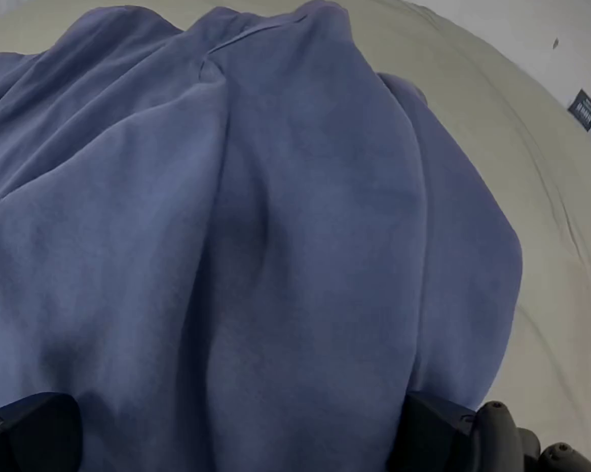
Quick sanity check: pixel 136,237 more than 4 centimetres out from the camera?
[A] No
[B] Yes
B
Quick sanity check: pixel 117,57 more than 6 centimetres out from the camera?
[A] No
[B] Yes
B
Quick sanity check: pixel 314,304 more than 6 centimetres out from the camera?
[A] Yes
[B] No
A
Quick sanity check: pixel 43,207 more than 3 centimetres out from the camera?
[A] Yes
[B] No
A
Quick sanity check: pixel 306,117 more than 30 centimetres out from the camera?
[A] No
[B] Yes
A
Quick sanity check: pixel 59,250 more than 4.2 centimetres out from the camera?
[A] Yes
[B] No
A
